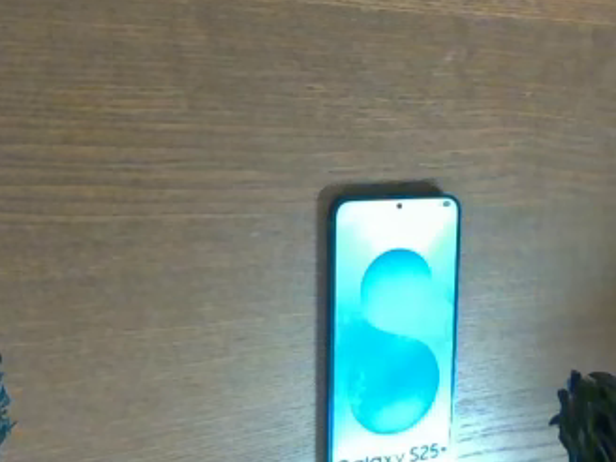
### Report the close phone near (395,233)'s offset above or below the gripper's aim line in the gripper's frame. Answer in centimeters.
down: 9.2 centimeters

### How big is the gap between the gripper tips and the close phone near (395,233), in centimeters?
23.2 centimeters

